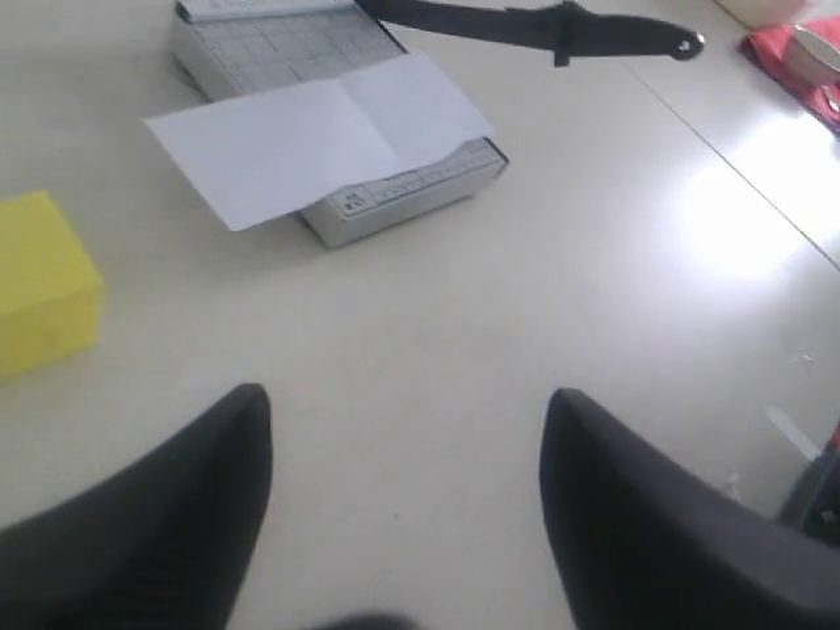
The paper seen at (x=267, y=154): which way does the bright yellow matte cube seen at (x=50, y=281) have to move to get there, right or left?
Right.

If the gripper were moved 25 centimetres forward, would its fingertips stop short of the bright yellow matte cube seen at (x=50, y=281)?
No.

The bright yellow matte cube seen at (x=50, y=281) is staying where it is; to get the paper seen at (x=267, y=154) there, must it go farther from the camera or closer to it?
Closer.

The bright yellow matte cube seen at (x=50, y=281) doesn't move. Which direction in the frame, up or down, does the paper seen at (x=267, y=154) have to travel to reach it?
Down.

